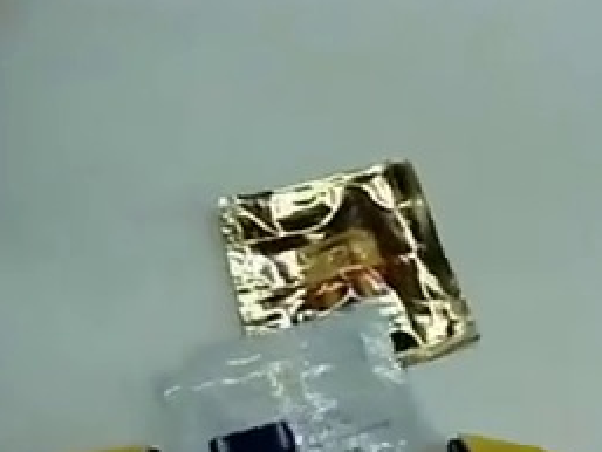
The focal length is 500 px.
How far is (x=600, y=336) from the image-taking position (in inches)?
5.57

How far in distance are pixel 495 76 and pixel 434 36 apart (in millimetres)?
33

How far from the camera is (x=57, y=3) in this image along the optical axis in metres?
0.226

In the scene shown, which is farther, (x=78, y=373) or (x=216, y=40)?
(x=216, y=40)

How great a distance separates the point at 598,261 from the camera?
0.153 meters

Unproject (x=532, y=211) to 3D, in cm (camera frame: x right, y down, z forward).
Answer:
(8.2, -0.5, 16.3)

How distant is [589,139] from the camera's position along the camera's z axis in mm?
176

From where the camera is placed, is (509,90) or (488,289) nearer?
(488,289)

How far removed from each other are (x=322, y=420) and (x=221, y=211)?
0.245 ft

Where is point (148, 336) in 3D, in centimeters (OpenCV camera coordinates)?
(-4.8, 3.4, 14.8)

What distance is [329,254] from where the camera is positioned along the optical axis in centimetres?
15.7

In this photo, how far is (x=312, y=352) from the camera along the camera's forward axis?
0.473ft

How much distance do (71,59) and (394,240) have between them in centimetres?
16.6

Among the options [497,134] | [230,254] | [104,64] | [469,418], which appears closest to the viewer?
[469,418]

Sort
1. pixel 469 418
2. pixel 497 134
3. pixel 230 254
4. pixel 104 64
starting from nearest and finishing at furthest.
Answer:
1. pixel 469 418
2. pixel 230 254
3. pixel 497 134
4. pixel 104 64

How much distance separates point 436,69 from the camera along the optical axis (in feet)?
0.632

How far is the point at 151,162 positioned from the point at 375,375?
0.109 meters

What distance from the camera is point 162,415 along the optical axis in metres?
0.137

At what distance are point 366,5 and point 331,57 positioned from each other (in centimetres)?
3.9

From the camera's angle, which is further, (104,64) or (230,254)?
(104,64)

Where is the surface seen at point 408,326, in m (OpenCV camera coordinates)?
(0.033, 0.031, 0.146)

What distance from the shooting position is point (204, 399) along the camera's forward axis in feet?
0.455

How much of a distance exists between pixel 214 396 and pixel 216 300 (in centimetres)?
3.0
